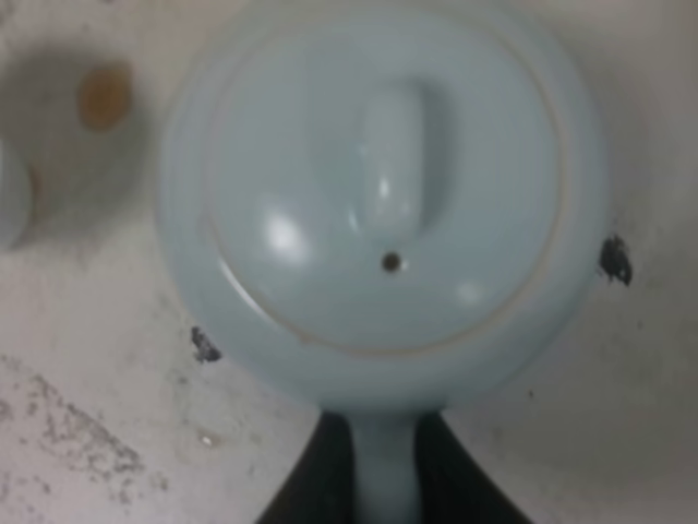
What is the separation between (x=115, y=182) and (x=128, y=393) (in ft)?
0.19

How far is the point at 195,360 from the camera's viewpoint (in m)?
0.18

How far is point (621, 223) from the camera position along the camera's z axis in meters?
0.17

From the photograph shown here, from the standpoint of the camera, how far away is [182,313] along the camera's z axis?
178 millimetres

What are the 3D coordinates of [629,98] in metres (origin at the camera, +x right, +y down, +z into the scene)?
(0.073, -0.043, 0.176)

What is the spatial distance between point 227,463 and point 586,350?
9.7cm

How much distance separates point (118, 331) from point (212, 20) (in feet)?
0.29

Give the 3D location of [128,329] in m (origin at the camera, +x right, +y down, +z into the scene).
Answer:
(-0.060, 0.018, 0.179)

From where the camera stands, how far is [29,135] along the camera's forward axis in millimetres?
187

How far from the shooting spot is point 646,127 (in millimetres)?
175

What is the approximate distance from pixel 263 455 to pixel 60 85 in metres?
0.12

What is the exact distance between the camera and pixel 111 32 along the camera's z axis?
0.19m

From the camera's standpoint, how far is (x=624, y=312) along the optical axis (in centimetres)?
17.1

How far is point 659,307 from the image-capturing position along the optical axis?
0.560 feet

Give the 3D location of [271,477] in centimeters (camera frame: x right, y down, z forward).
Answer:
(-2.1, 5.5, 17.3)

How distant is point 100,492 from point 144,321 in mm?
46

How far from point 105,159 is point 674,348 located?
15.8cm

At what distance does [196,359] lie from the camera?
0.18m
